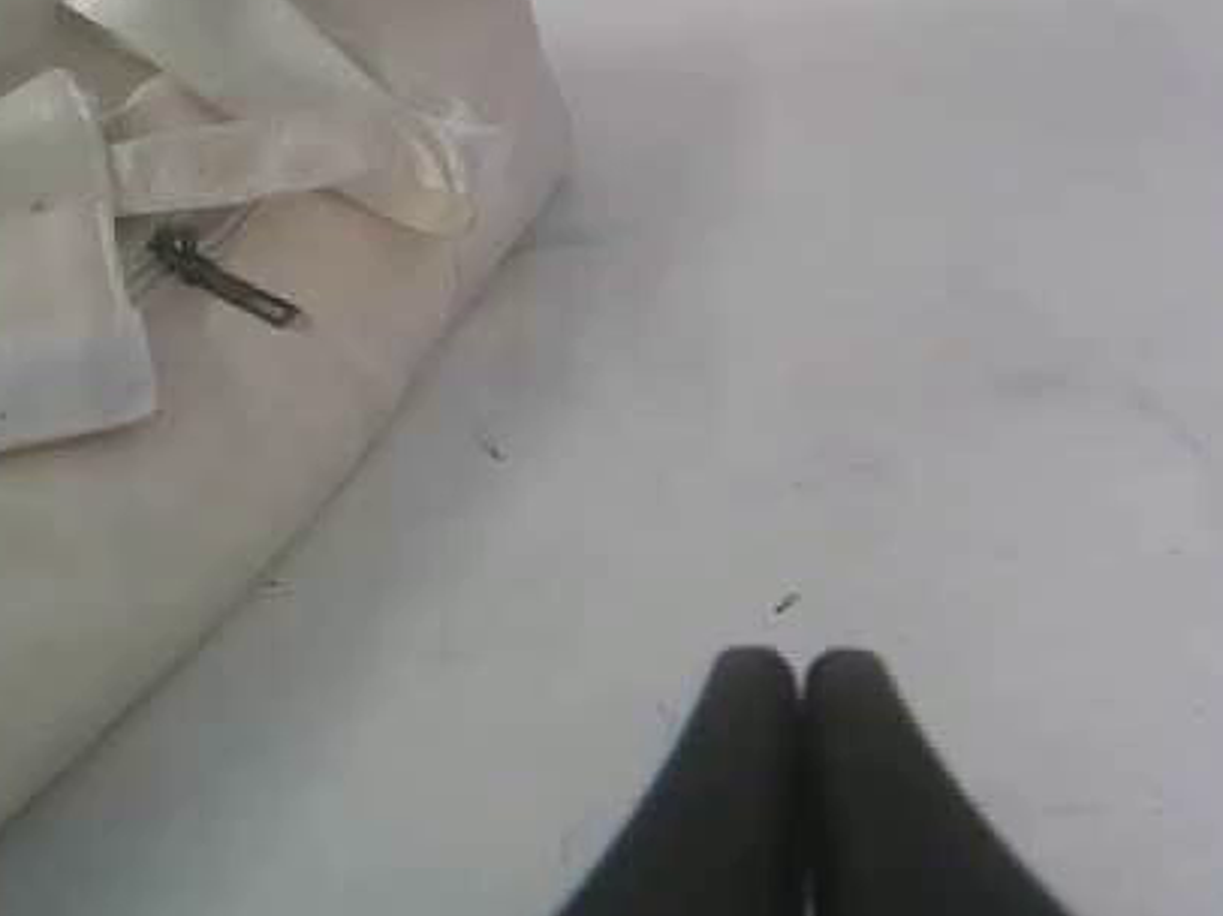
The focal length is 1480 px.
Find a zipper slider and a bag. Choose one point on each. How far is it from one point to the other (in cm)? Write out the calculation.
Zipper slider: pixel (179, 245), depth ≈ 35.4 cm
Bag: pixel (191, 109), depth ≈ 38.0 cm
Difference in the image plane ≈ 3.7 cm
Depth difference = 38.0 - 35.4 = 2.6 cm
Straight-line distance = √(difference in the image plane² + depth difference²) = √(3.7² + 2.6²) = 4.5 cm
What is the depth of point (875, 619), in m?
0.355
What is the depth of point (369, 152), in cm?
37.1
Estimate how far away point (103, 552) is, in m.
0.323
